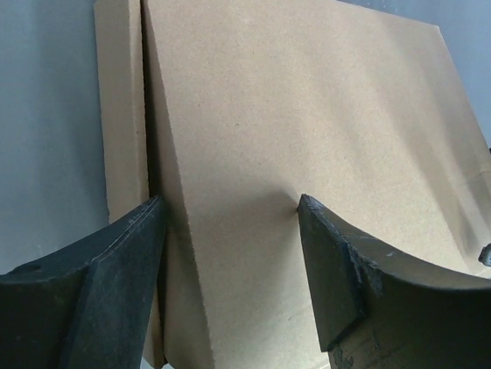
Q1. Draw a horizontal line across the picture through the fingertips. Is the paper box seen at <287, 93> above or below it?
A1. above

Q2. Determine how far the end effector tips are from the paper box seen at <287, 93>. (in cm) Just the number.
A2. 6.1

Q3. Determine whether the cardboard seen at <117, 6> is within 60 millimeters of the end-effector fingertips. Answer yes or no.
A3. no

